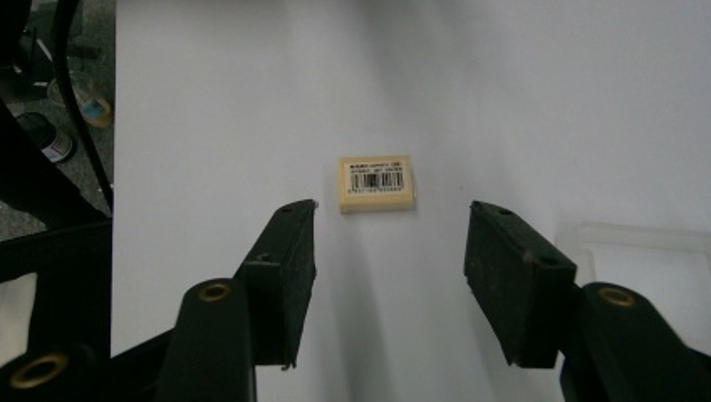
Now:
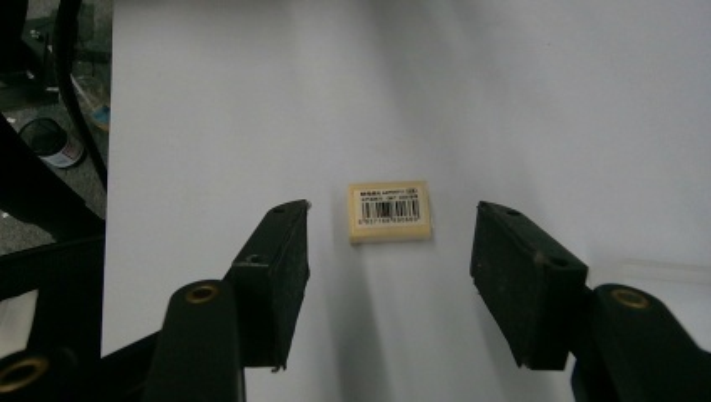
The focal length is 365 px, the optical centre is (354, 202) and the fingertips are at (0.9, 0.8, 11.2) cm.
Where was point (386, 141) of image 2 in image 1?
[373, 121]
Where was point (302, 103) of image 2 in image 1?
[297, 89]
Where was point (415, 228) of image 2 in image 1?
[399, 197]
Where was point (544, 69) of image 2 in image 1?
[517, 58]
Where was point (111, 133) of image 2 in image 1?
[116, 126]
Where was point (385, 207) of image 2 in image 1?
[372, 178]
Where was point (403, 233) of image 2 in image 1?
[388, 202]
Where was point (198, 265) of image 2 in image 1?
[199, 255]
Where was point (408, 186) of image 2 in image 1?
[393, 160]
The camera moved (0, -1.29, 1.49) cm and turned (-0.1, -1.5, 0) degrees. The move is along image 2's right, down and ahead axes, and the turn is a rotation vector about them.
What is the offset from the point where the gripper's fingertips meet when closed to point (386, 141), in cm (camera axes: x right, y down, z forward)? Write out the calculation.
Same point in image 1: (373, 121)
Lens distortion: small
With the camera's turn undone = (373, 121) rotated by (0.1, 1.5, 0) degrees = (383, 120)
Shift in y = 120 - 141 = -21 px
Pixels from centre = 120 - 202 = -82 px
Depth = (focal length * move down - pixels from centre * move ahead) / shift = (365 * (-1.29) - (-82) * 1.49) / (-21) = (-470.85 - (-122.18)) / (-21) = -348.67 / (-21) = 16.6 cm
Right of the camera = (x - centre x) * depth / focal length = (386 - 354) * 16.6 / 365 = 1.5 cm
Down from the camera = (y - centre y) * depth / focal length = (141 - 202) * 16.6 / 365 = -2.8 cm
Offset = (right, down, depth) - fingertips = (1.5, -2.8, 16.6) - (0.9, 0.8, 11.2) = (0.6, -3.6, 5.4) cm
Between the fingers? no
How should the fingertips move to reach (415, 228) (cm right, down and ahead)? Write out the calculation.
Same point in image 1: (399, 197)
Lens distortion: small
With the camera's turn undone = (399, 197) rotated by (0.1, 1.5, 0) degrees = (409, 196)
Shift in y = 196 - 228 = -32 px
Pixels from centre = 196 - 202 = -6 px
Depth = (focal length * move down - pixels from centre * move ahead) / shift = (365 * (-1.29) - (-6) * 1.49) / (-32) = (-470.85 - (-8.94)) / (-32) = -461.91 / (-32) = 14.4 cm
Right of the camera = (x - centre x) * depth / focal length = (415 - 354) * 14.4 / 365 = 2.4 cm
Down from the camera = (y - centre y) * depth / focal length = (228 - 202) * 14.4 / 365 = 1.0 cm
Offset = (right, down, depth) - fingertips = (2.4, 1.0, 14.4) - (0.9, 0.8, 11.2) = (1.5, 0.2, 3.2) cm
Between the fingers? no
